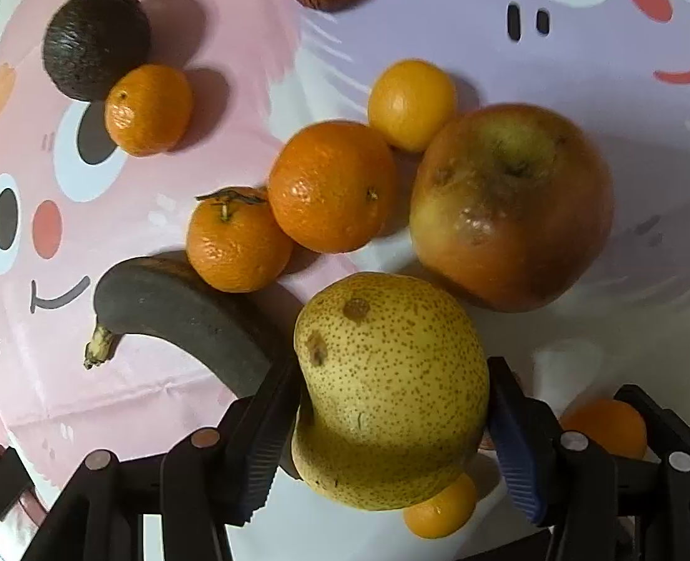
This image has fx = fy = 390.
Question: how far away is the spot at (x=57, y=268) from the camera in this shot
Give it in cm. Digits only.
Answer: 17.7

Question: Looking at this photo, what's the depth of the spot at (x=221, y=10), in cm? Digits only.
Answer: 14.8

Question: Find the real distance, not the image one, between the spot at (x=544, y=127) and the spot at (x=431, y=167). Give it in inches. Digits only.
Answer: 1.4

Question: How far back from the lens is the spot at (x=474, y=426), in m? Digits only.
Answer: 0.095

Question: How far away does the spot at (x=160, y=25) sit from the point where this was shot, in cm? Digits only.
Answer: 15.3

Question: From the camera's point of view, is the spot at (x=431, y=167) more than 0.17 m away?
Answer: No

